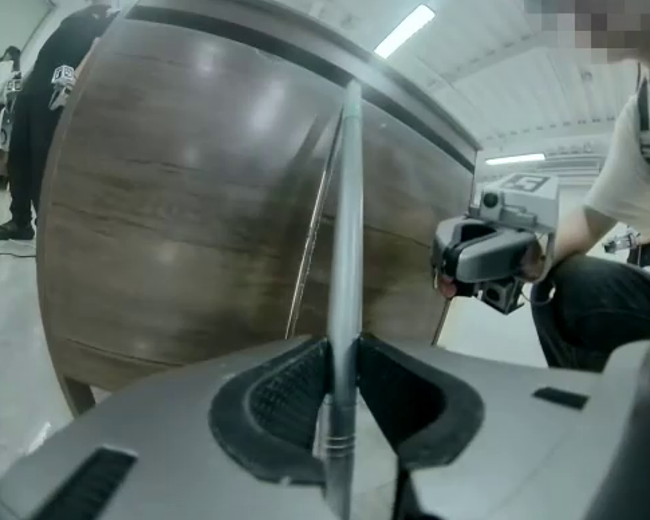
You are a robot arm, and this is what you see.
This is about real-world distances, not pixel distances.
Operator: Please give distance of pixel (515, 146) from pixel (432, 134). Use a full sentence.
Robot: In the real scene, pixel (515, 146) and pixel (432, 134) are separated by 376.1 cm, point to point.
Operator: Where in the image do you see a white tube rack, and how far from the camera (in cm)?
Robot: This photo doesn't show any white tube rack.
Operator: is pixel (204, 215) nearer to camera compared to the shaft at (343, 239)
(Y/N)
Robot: N
